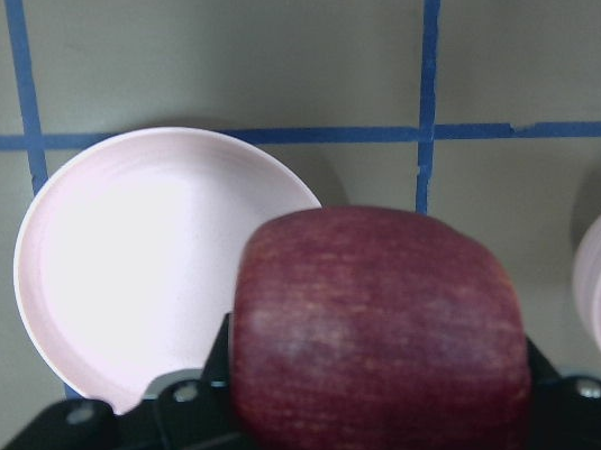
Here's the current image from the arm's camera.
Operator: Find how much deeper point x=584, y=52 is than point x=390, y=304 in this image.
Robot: Relative to the camera, point x=584, y=52 is deeper than point x=390, y=304 by 21 cm.
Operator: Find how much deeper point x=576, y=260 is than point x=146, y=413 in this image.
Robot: Relative to the camera, point x=576, y=260 is deeper than point x=146, y=413 by 24 cm.
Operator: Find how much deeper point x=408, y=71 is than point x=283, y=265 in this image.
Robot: Relative to the camera, point x=408, y=71 is deeper than point x=283, y=265 by 20 cm.
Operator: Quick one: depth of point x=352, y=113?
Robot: The range from the camera to point x=352, y=113 is 33 cm.
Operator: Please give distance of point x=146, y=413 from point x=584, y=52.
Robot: The actual distance between point x=146, y=413 and point x=584, y=52 is close to 33 cm.
